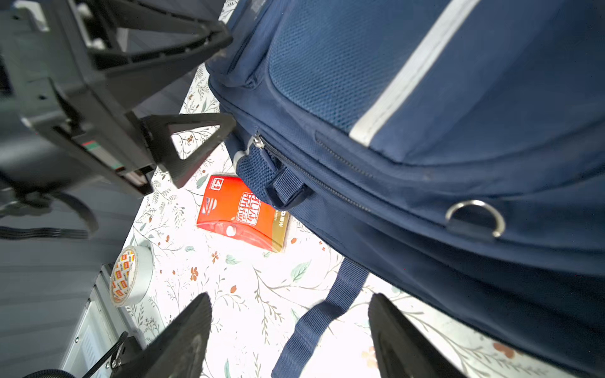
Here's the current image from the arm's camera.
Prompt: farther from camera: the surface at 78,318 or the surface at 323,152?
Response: The surface at 78,318, it's more distant.

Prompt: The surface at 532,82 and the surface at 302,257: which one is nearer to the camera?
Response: The surface at 532,82 is in front.

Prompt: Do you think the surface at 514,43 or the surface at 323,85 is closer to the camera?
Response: Going with the surface at 514,43.

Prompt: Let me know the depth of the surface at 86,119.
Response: It's 9.3 cm away.

